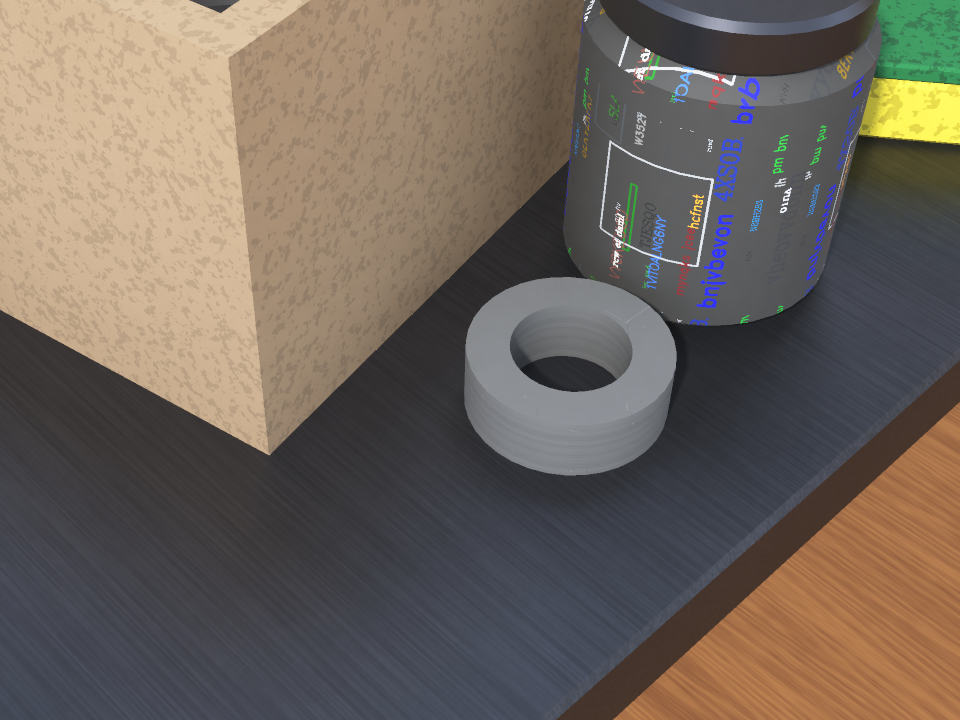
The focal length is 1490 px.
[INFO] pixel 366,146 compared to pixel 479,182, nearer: pixel 366,146
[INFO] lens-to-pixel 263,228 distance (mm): 336
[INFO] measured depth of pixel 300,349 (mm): 374
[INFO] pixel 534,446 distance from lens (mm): 376
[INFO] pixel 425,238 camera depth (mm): 409
